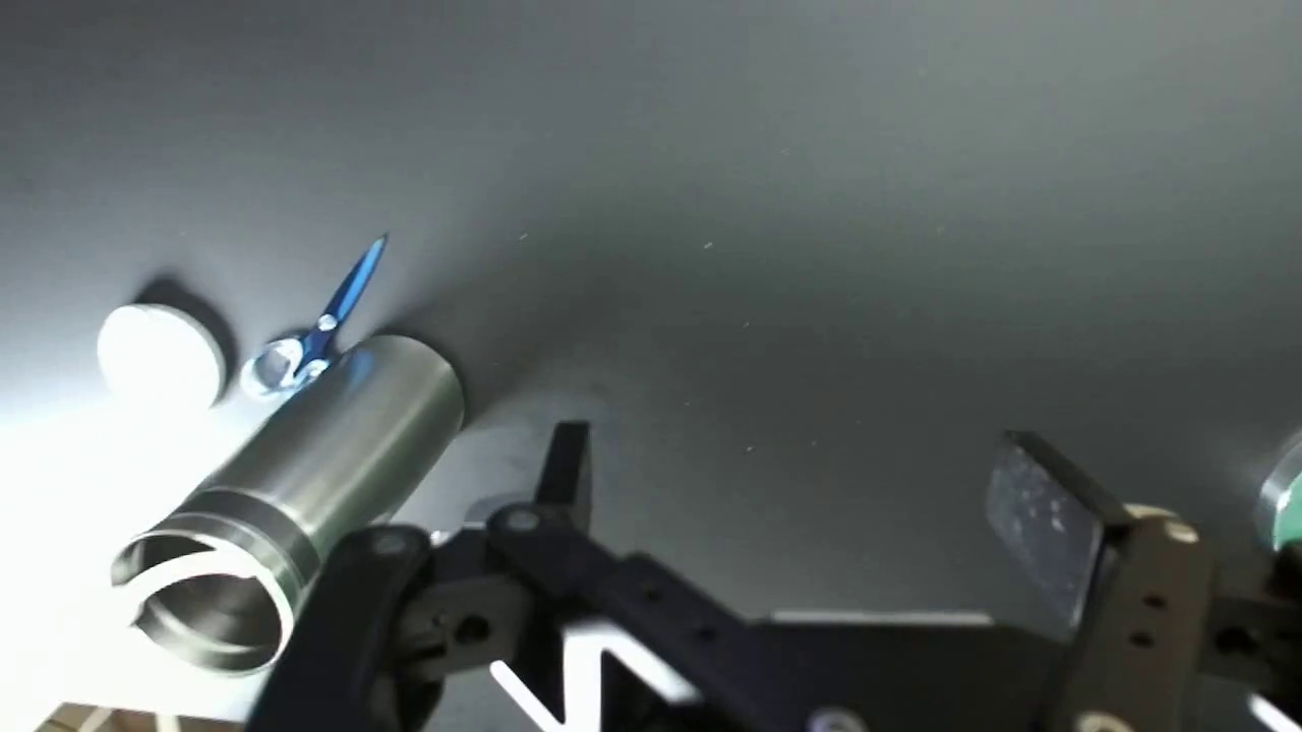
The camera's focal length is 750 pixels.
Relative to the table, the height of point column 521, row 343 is 0.0 inches.
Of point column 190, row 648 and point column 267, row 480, point column 190, row 648 is higher.
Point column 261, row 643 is 9.0 inches above the table.
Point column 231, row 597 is 8.7 inches above the table.
